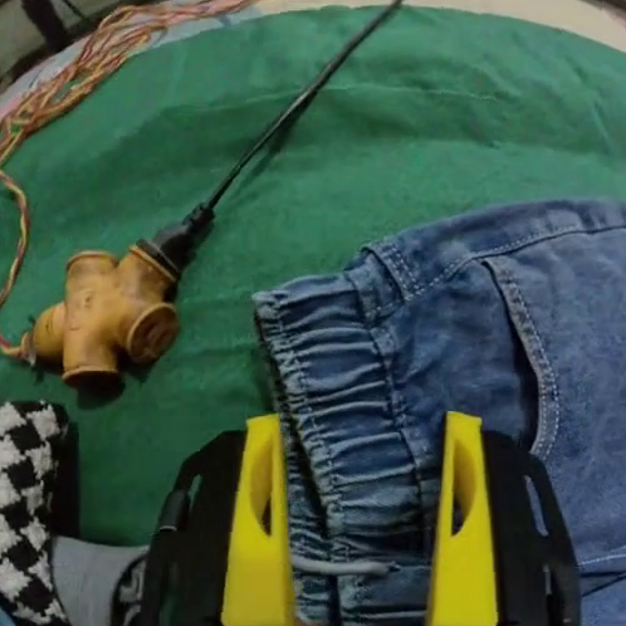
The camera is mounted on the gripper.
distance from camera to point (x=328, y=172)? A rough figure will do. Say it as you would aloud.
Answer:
nine inches
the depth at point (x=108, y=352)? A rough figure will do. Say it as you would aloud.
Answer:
seven inches
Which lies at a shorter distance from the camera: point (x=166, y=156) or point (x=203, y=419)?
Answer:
point (x=203, y=419)
